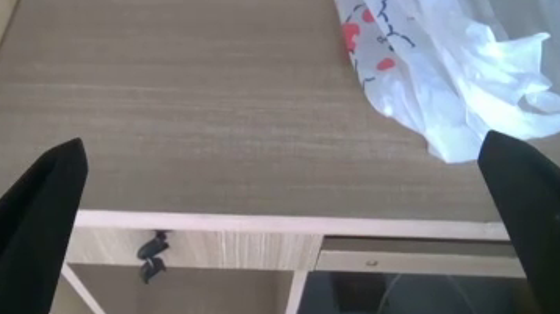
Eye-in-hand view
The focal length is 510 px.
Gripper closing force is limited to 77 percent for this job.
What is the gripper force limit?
The gripper closing force is limited to 77 percent.
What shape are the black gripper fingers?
They are long and taper towards blunt, angled tips.
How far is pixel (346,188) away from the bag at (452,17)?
14.4 centimetres.
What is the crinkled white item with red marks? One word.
Bag
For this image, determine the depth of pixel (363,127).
45.1 centimetres.
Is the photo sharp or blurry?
The photo is somewhat soft and blurry.
